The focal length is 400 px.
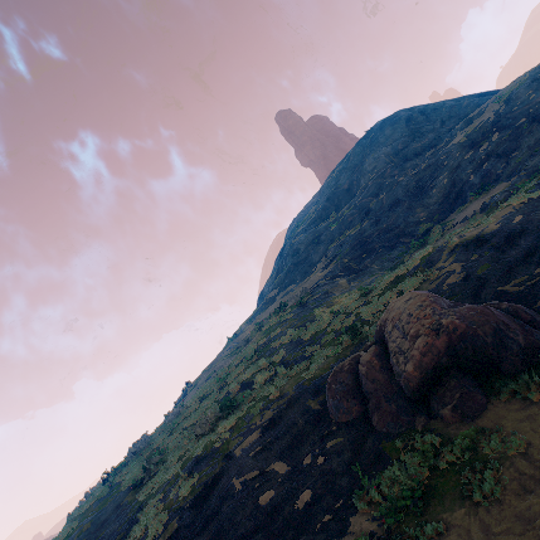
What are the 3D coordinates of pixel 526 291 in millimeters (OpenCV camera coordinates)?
(7334, 566, 11334)

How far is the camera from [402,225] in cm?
2802

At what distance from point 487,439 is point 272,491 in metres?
5.39

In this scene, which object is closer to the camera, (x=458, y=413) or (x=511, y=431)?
(x=511, y=431)

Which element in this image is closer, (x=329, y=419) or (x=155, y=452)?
(x=329, y=419)

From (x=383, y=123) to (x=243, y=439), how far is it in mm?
42256

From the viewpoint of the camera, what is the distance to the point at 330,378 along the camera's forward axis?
471 inches

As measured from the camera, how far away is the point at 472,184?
24.4 metres

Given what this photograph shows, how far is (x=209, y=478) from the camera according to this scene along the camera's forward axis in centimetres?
1270

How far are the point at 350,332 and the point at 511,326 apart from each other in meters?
6.91

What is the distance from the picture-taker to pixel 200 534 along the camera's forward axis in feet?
36.3

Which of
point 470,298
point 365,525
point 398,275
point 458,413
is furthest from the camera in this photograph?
point 398,275

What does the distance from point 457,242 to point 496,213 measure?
2.58m

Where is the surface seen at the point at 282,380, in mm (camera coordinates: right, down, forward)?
(516, 4000, 15478)

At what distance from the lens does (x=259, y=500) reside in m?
10.7

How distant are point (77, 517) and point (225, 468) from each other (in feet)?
32.1

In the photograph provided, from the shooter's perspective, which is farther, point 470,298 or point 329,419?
point 470,298

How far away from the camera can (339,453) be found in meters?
10.5

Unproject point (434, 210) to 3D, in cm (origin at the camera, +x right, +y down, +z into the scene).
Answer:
(1114, -405, 2636)

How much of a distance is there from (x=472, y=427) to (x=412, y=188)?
82.3ft

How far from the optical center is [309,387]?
1382cm

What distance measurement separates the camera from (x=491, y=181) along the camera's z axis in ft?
72.3

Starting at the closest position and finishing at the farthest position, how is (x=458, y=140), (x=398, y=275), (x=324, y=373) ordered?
(x=324, y=373)
(x=398, y=275)
(x=458, y=140)
